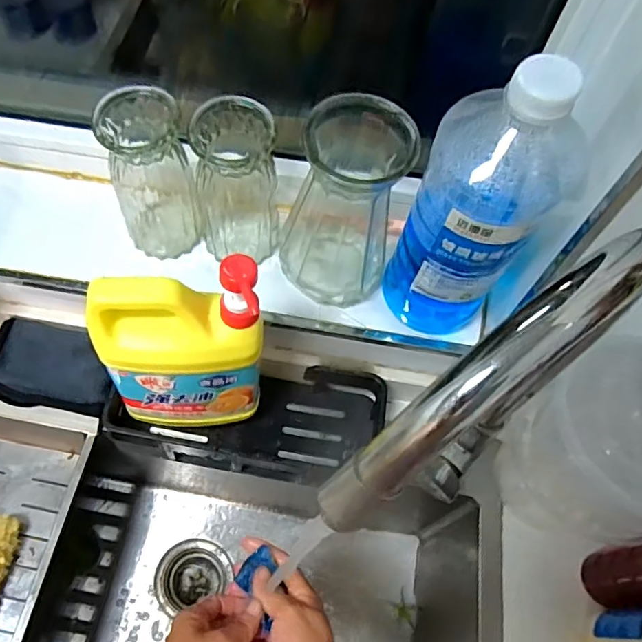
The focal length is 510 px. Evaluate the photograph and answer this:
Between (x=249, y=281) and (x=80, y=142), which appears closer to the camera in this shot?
(x=249, y=281)

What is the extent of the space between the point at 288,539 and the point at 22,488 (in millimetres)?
378

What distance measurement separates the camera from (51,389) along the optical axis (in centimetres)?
52.7

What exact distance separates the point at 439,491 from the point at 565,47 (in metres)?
0.38

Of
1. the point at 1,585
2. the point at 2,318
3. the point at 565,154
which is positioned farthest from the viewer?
the point at 2,318

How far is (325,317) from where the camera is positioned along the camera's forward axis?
564mm

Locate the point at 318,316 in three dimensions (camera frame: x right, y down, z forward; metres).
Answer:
(-0.007, -0.001, 0.561)

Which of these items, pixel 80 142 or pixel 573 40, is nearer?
pixel 573 40

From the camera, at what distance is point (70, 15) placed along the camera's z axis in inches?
29.59

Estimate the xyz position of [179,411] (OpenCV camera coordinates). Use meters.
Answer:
(-0.150, 0.097, 0.508)

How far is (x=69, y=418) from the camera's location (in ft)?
1.77

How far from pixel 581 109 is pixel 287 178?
0.27 meters

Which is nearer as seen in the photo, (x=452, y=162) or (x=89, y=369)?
(x=452, y=162)

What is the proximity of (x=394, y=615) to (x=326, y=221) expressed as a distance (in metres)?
0.53

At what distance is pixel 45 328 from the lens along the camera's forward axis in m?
0.56

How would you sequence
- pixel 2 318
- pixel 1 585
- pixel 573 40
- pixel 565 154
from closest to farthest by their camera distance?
pixel 565 154
pixel 573 40
pixel 1 585
pixel 2 318

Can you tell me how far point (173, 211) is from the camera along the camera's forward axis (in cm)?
52.4

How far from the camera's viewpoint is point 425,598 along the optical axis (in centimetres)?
65.9

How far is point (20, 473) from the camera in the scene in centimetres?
57.6

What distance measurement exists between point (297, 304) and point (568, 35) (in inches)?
12.16

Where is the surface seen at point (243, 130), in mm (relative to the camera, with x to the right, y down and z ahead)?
(-76, -172, 498)

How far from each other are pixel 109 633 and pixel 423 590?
437mm

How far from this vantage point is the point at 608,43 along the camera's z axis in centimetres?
44.5
